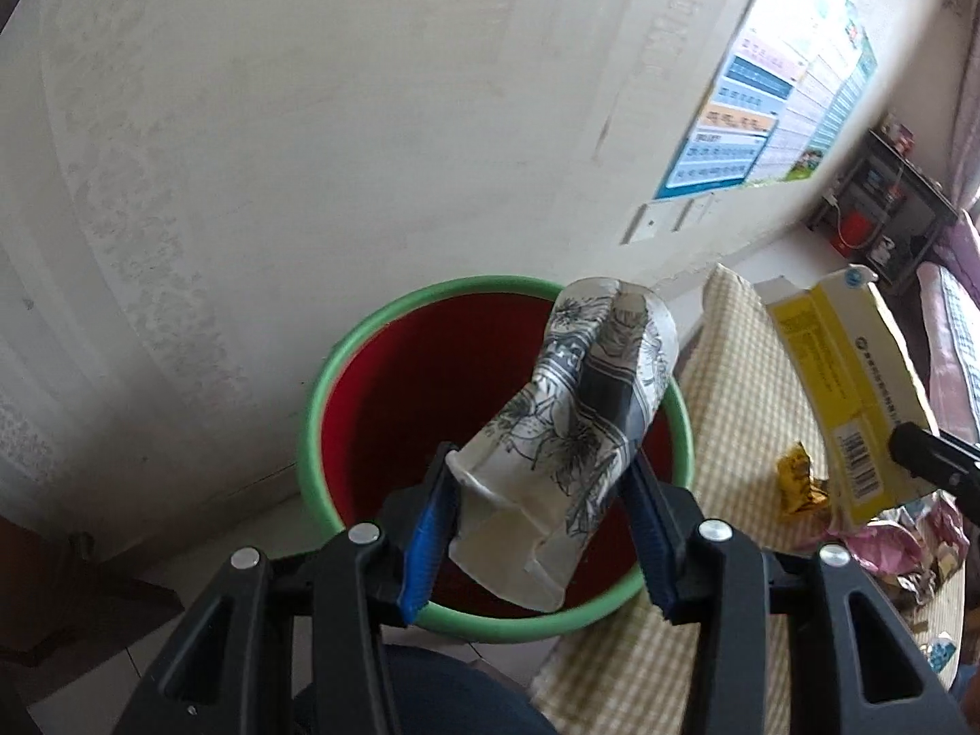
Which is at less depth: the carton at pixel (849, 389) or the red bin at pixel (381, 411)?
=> the carton
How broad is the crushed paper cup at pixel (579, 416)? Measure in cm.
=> 3cm
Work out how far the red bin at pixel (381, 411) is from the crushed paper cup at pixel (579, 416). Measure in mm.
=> 265mm
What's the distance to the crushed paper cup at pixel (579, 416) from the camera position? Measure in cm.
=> 11cm
